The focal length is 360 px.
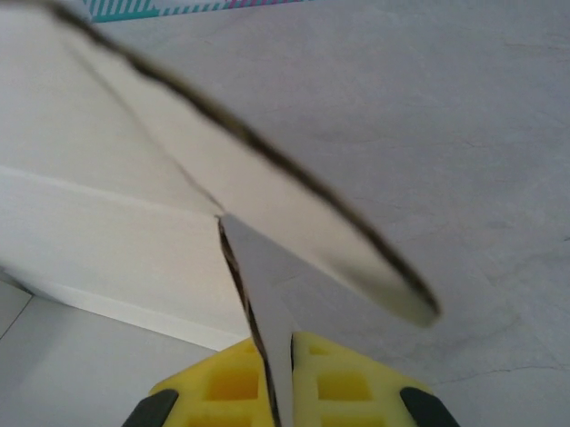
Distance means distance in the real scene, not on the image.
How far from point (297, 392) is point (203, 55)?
0.34 metres

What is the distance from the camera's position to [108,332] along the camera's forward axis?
0.20 metres

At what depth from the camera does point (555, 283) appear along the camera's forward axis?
0.18 meters

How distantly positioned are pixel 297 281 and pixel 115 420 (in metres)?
0.12

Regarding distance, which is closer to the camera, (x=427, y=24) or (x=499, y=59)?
(x=499, y=59)

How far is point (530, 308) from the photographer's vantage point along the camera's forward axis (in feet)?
0.58

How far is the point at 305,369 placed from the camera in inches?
2.76

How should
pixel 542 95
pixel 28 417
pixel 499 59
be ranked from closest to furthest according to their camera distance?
pixel 28 417 < pixel 542 95 < pixel 499 59

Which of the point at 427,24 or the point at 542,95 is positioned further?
the point at 427,24

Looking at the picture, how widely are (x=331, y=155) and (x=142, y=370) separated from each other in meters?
0.17

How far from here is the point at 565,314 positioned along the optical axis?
172mm

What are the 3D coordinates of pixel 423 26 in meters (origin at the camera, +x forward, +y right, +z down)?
(0.306, 0.118, -0.160)

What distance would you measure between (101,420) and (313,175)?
0.602 ft

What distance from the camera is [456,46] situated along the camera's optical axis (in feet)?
0.94

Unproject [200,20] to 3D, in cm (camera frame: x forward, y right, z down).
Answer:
(37.1, -8.8, -20.1)

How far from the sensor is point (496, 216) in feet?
0.67

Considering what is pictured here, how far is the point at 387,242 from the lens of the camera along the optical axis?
0.677 ft

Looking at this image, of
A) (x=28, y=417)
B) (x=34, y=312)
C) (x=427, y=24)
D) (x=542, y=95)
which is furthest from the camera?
(x=427, y=24)

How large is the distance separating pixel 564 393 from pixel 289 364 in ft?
0.51

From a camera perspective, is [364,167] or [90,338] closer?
[90,338]

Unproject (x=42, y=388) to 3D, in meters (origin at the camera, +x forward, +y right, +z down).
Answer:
(0.193, -0.134, 0.097)

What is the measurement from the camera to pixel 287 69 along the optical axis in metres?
0.30

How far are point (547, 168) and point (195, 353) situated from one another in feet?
0.76
